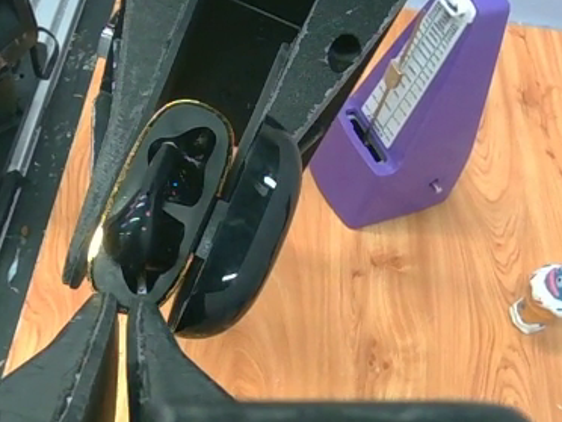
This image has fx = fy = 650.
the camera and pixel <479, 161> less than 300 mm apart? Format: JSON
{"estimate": false}
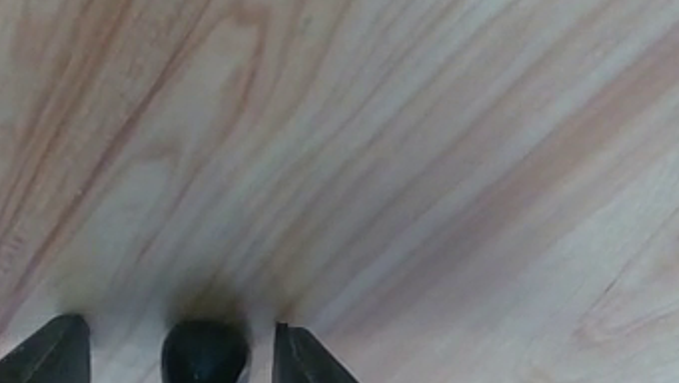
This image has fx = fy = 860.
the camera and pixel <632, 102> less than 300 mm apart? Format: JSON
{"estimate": true}
